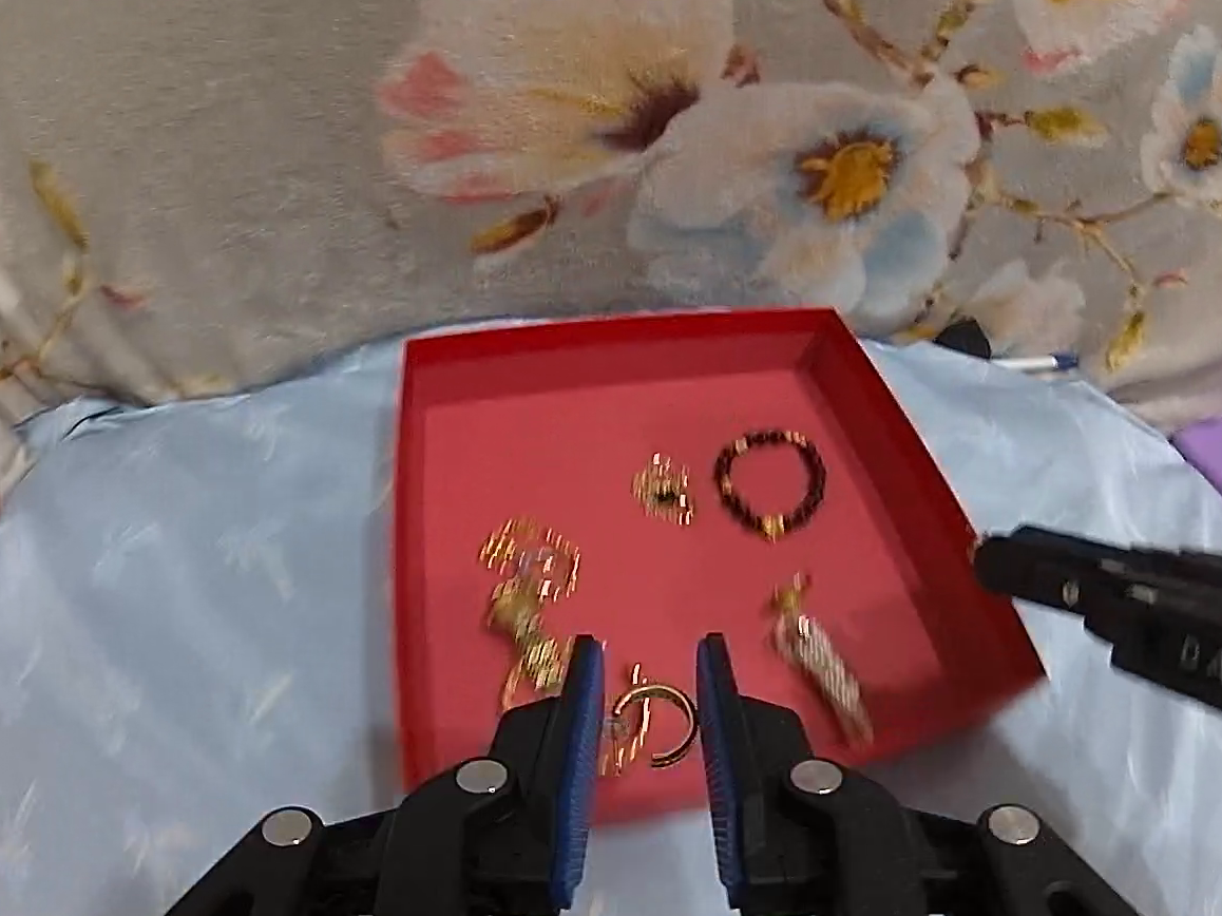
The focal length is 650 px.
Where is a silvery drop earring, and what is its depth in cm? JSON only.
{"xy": [821, 660], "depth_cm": 26.0}
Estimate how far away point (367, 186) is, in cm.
30.5
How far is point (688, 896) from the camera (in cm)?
20.1
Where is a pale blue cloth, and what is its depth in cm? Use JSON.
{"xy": [118, 643], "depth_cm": 22.7}
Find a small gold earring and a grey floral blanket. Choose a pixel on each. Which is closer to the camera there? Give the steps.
Small gold earring: at (664, 491), depth ≈ 32.7 cm
Grey floral blanket: at (540, 62), depth ≈ 27.0 cm
Comparison: 27.0 < 32.7
Answer: grey floral blanket
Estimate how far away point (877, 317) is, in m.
0.45
